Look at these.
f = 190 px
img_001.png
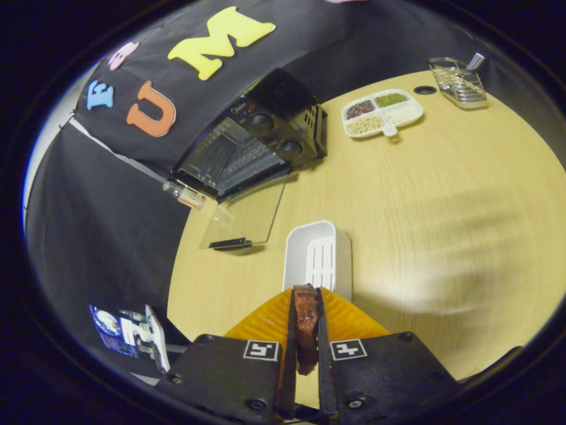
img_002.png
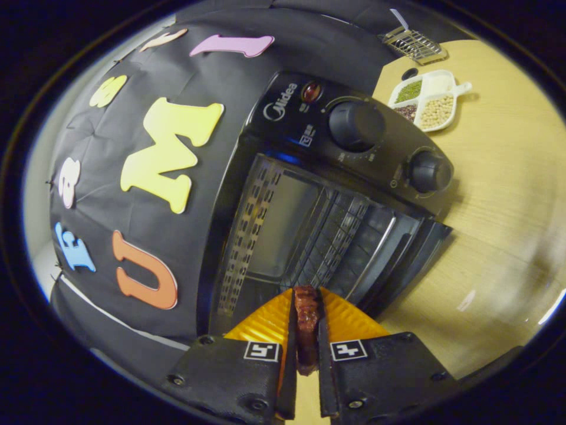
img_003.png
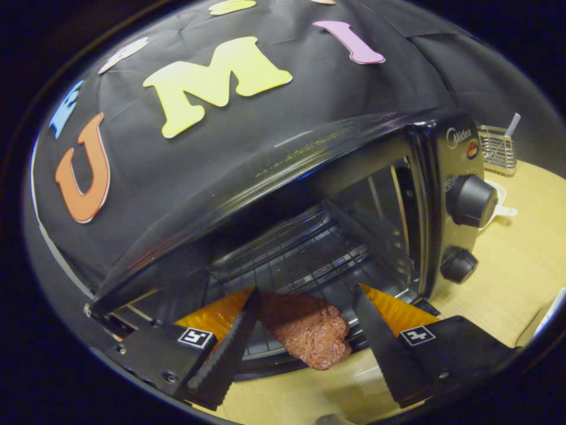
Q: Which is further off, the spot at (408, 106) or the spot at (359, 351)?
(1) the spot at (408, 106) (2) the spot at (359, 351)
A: (1) the spot at (408, 106)
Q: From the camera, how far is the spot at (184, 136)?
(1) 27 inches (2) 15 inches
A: (2) 15 inches
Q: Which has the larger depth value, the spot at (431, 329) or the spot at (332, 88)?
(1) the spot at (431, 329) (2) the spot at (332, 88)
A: (2) the spot at (332, 88)
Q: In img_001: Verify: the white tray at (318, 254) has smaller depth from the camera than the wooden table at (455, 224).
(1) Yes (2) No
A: (2) No
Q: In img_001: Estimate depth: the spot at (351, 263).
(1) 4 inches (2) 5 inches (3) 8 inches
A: (3) 8 inches
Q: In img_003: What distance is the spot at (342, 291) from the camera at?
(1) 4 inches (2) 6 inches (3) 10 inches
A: (2) 6 inches
